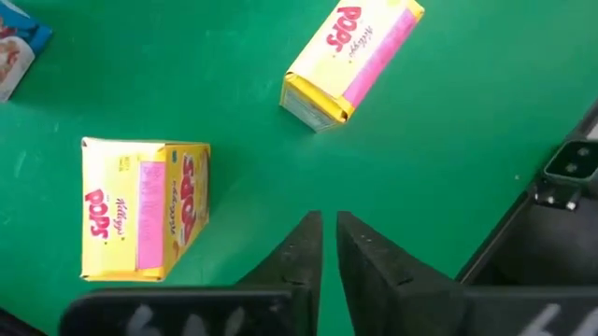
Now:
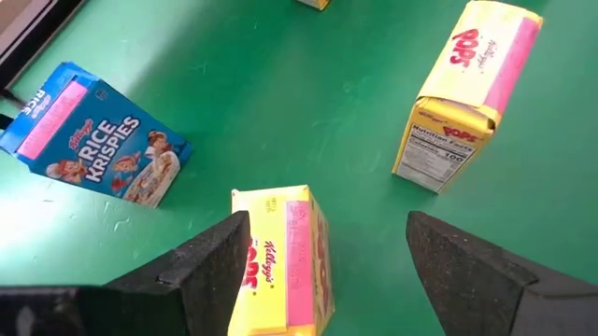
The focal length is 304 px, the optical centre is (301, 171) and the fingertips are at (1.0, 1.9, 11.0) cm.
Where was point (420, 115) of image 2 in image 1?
[289, 86]
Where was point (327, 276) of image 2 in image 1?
[196, 204]
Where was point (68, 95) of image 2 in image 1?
out of view
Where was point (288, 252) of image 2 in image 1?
[139, 210]
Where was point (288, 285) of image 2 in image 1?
[138, 237]
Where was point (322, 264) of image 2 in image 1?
[188, 200]
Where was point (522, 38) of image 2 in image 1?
[397, 32]
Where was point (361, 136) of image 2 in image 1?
[256, 60]
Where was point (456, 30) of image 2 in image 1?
[343, 2]
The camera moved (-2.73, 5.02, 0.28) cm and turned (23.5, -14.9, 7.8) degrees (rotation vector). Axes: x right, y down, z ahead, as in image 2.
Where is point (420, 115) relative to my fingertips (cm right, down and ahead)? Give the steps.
Same point in image 1: (289, 86)
Lens distortion: small
Corrected for the turn = (289, 86) rotated by (-23.5, 14.9, -7.8) degrees = (366, 210)
Parallax in y = 210 − 115 = 95 px
Pixels from centre = 210 − 171 = 39 px
Depth = (focal length × move down − pixels from centre × move ahead) / parallax = (304 × 5.02 − 39 × 0.28) / 95 = (1526.08 − 10.92) / 95 = 1515.16 / 95 = 15.9 cm
Right of the camera = (x − centre x) × depth / focal length = (420 − 301) × 15.9 / 304 = 6.2 cm
Down from the camera = (y − centre y) × depth / focal length = (115 − 171) × 15.9 / 304 = -2.9 cm
Offset = (right, down, depth) − fingertips = (6.2, -2.9, 15.9) − (1.0, 1.9, 11.0) = (5.2, -4.8, 4.9) cm
Would the fingertips close on that exact spot? no
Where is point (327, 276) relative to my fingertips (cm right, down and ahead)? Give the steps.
Same point in image 1: (196, 204)
Lens distortion: small
Corrected for the turn = (196, 204) rotated by (-23.5, 14.9, -7.8) degrees = (286, 349)
Parallax in y = 349 − 276 = 73 px
Pixels from centre = 349 − 171 = 178 px
Depth = (focal length × move down − pixels from centre × move ahead) / parallax = (304 × 5.02 − 178 × 0.28) / 73 = (1526.08 − 49.84) / 73 = 1476.24 / 73 = 20.2 cm
Right of the camera = (x − centre x) × depth / focal length = (327 − 301) × 20.2 / 304 = 1.7 cm
Down from the camera = (y − centre y) × depth / focal length = (276 − 171) × 20.2 / 304 = 7.0 cm
Offset = (right, down, depth) − fingertips = (1.7, 7.0, 20.2) − (1.0, 1.9, 11.0) = (0.7, 5.1, 9.2) cm
Would the fingertips close on that exact spot? no
